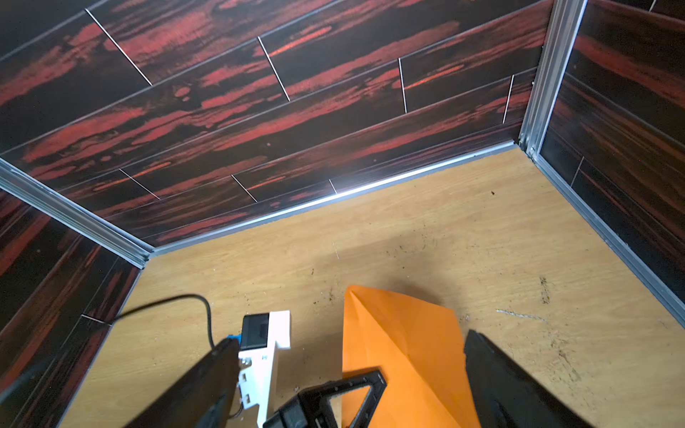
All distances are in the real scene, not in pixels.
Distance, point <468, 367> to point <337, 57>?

0.498 metres.

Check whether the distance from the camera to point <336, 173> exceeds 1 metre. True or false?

False.

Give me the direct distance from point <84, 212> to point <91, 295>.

0.223 metres.

